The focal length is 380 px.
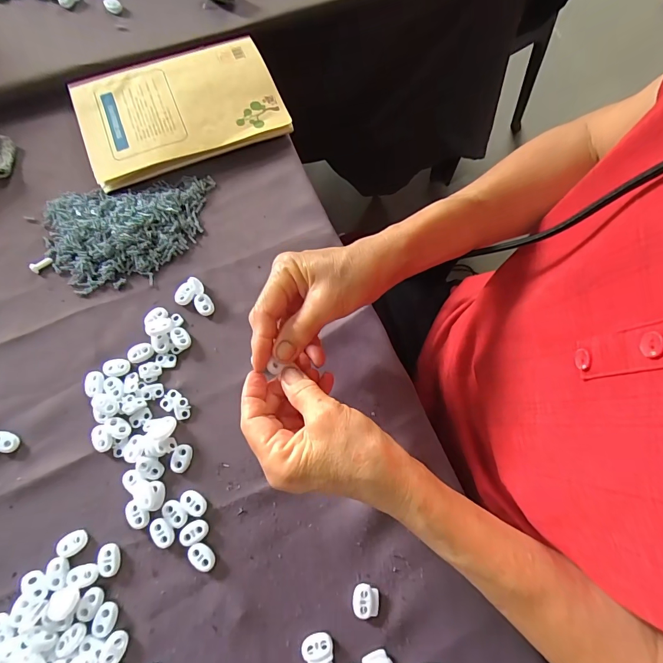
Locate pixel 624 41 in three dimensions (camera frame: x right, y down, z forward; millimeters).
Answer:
(1162, -1150, 1526)

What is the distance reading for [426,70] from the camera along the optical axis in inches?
23.83

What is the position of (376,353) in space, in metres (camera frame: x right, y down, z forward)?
(0.041, 0.020, 0.349)

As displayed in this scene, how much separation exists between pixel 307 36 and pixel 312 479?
0.54 metres

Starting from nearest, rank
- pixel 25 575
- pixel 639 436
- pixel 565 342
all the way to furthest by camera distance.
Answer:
pixel 639 436
pixel 565 342
pixel 25 575

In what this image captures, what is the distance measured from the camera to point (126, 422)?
0.32m

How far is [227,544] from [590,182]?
37.3cm

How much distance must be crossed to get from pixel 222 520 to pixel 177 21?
1.780 feet

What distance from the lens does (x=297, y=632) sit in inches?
11.21

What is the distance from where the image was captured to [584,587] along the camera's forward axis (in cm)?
22.5

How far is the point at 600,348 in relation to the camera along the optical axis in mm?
215

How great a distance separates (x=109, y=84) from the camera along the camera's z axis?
418 mm

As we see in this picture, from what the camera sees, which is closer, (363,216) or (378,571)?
(378,571)

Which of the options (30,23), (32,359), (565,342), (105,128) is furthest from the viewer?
(30,23)

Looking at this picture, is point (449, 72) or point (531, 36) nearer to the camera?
point (449, 72)

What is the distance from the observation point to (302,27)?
1.572ft

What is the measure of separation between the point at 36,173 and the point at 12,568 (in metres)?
0.37

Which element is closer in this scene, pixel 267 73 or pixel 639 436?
pixel 639 436

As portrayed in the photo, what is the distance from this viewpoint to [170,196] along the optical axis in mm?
387

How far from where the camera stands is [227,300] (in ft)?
1.20

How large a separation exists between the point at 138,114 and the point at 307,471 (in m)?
0.41

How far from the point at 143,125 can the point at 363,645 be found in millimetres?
515

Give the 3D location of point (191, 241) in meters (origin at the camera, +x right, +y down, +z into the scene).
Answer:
(-0.140, -0.089, 0.381)
